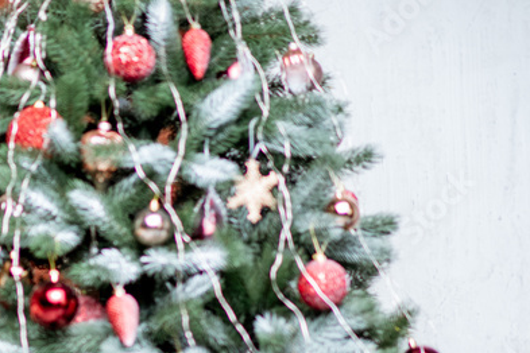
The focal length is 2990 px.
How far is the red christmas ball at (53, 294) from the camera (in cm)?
399.7
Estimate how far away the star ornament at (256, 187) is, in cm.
404.4
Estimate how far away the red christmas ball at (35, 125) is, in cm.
410.0
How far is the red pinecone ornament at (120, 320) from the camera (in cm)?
397.4
